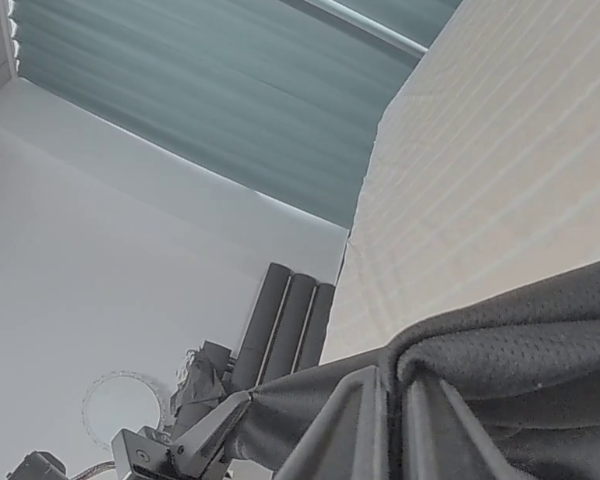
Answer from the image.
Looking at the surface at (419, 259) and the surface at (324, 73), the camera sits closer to the surface at (419, 259).
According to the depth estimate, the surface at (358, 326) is 0.98 m from the camera.
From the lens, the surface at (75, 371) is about 2.40 m away.
